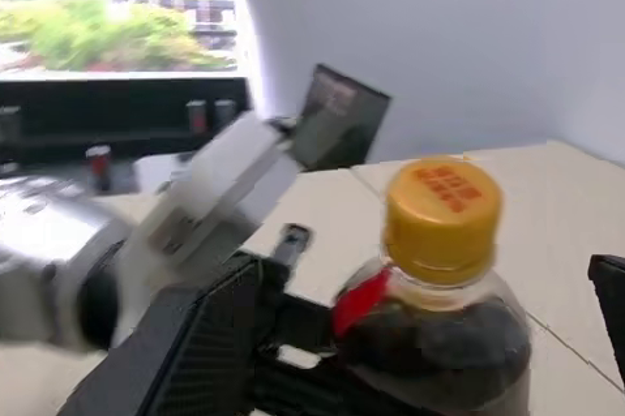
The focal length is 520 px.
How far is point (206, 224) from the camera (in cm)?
15.3
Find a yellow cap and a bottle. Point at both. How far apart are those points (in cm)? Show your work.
Yellow cap: at (445, 202), depth ≈ 11.2 cm
Bottle: at (429, 326), depth ≈ 13.0 cm
Difference across the image ≈ 3.1 cm
Depth difference = 13.0 - 11.2 = 1.8 cm
Distance = sqrt(difference across the image^2 + depth difference^2) = sqrt(3.1^2 + 1.8^2) = 3.6 cm
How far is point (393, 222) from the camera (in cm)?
11.6
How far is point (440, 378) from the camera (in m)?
0.13
